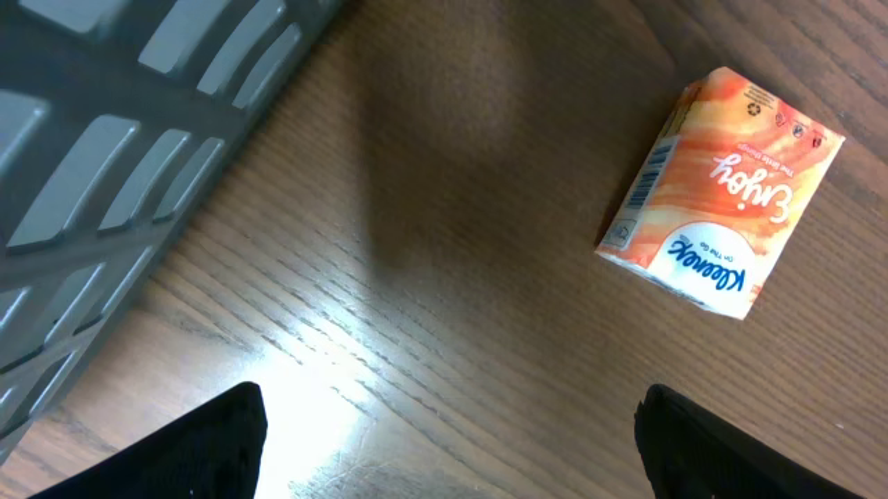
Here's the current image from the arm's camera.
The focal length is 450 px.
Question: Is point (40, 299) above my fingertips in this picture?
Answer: yes

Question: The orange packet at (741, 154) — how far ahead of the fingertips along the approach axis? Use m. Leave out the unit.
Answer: 0.081

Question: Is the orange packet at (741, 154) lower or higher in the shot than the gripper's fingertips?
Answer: higher

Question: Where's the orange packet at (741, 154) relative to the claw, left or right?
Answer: right

